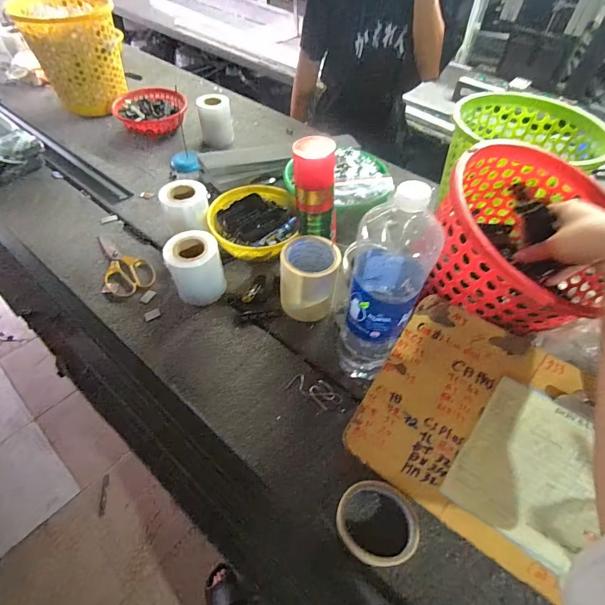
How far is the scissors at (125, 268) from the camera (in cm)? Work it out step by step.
Edge pixels: (109, 239), (110, 297)
True size across the view: about 11.4 cm
Size in pixels = sqrt((110 - 109)^2 + (297 - 239)^2) = 58 px
Focal length: about 350 px
Depth = focal length * true size / size in pixels = 350 * 11.4 / 58 = 68.8 cm
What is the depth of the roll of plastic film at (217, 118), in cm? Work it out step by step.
Edge pixels: (211, 93), (221, 149)
True size across the view: about 15.3 cm
Size in pixels = sqrt((221 - 211)^2 + (149 - 93)^2) = 57 px
Depth = focal length * true size / size in pixels = 350 * 15.3 / 57 = 93.9 cm
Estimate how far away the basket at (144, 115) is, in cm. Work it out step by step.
Edge pixels: (111, 109), (186, 109)
True size across the view: about 20.7 cm
Size in pixels = 186 - 111 = 75 px
Depth = focal length * true size / size in pixels = 350 * 20.7 / 75 = 96.6 cm
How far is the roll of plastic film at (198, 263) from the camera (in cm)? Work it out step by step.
Edge pixels: (194, 230), (194, 306)
True size across the view: about 13.1 cm
Size in pixels = 306 - 230 = 76 px
Depth = focal length * true size / size in pixels = 350 * 13.1 / 76 = 60.3 cm
